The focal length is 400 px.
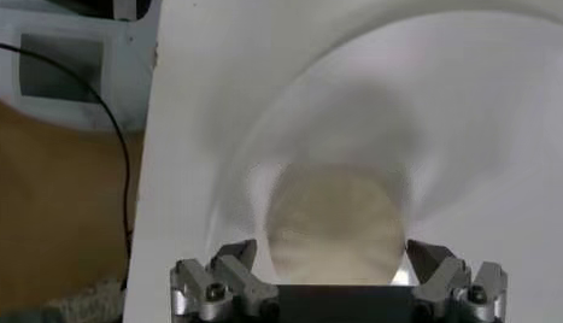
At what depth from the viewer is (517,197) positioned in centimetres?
24.0

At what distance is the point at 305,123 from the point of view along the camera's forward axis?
239 mm

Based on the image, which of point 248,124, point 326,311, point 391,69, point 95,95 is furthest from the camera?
point 95,95

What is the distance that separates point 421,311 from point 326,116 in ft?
0.421

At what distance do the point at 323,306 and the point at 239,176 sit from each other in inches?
4.23

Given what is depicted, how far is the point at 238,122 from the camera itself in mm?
263

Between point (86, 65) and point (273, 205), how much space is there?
71.7cm

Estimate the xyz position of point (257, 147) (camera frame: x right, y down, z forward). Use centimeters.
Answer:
(-1.4, -0.8, 23.7)

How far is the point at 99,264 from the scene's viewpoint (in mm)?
1064

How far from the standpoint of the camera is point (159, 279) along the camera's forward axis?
268mm

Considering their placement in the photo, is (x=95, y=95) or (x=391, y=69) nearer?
(x=391, y=69)

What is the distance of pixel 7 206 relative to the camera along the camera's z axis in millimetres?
1091

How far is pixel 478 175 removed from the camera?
242 mm

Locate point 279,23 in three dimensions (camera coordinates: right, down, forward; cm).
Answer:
(-0.1, -9.1, 26.0)

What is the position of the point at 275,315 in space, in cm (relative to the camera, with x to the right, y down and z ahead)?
(-0.2, 5.7, 14.9)

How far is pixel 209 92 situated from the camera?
265 mm

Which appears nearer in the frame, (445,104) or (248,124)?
(445,104)

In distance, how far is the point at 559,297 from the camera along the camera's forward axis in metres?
0.238

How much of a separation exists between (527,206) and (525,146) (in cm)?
3.9

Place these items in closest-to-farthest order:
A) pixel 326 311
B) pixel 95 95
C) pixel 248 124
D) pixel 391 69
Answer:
1. pixel 326 311
2. pixel 391 69
3. pixel 248 124
4. pixel 95 95

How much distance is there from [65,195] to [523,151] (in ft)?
3.620

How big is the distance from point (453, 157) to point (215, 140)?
0.155 meters

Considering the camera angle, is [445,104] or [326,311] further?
[445,104]
